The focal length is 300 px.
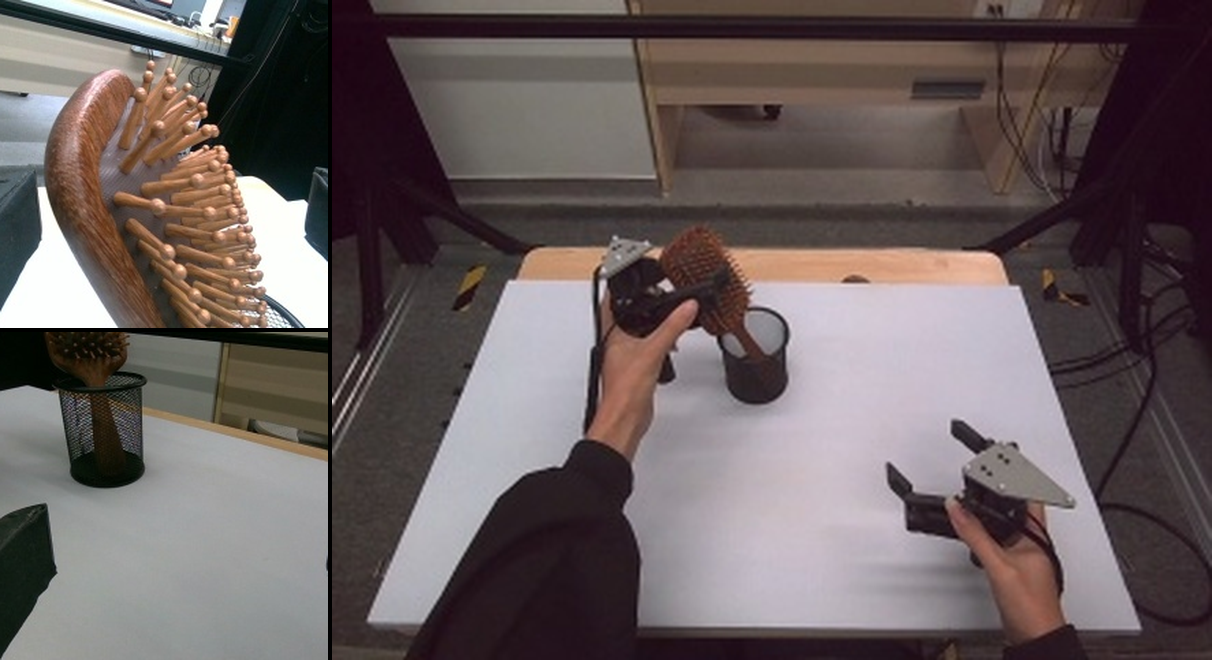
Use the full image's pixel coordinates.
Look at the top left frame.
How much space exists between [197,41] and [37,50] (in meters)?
0.725

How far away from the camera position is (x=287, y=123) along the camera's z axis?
140.3 centimetres

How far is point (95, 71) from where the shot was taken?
1.299 metres

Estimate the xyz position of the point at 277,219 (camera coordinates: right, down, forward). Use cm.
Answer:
(17.4, 8.5, 46.8)

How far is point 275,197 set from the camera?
53.3 centimetres

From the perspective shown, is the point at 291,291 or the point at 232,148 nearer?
the point at 291,291

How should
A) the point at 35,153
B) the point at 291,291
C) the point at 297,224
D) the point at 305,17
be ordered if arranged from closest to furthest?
1. the point at 291,291
2. the point at 297,224
3. the point at 305,17
4. the point at 35,153

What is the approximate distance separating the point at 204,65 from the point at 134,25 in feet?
1.565

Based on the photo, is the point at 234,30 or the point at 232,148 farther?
the point at 232,148

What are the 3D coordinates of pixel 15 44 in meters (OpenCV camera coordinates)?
(-0.561, -0.453, 1.072)

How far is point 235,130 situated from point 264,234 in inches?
41.34

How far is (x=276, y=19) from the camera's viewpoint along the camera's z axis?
1.211 m

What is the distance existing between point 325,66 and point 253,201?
1021 millimetres

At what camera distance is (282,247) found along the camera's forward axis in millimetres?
407

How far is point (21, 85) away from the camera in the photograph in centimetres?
118.5

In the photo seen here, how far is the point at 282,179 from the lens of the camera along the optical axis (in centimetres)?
143.2

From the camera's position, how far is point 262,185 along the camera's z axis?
560mm
